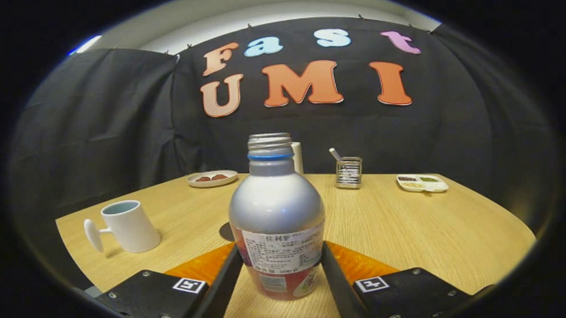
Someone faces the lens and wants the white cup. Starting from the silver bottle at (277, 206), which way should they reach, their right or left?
right

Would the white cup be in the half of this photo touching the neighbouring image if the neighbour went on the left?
yes

